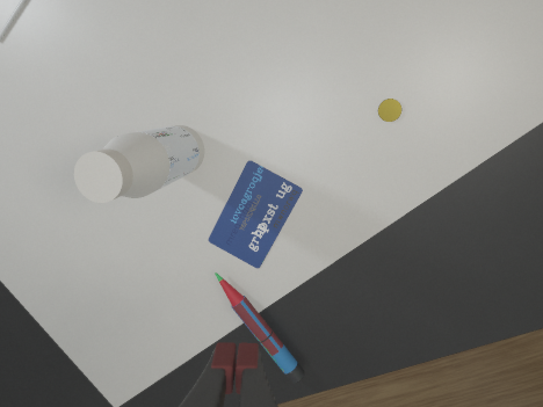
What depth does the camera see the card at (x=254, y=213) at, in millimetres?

365

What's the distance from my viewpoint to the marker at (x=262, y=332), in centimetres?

37.7

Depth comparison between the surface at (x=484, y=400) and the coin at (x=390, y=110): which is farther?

surface at (x=484, y=400)

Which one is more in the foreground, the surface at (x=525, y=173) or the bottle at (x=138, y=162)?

bottle at (x=138, y=162)

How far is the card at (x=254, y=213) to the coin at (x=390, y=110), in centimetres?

14.1

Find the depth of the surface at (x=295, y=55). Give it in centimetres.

32.9

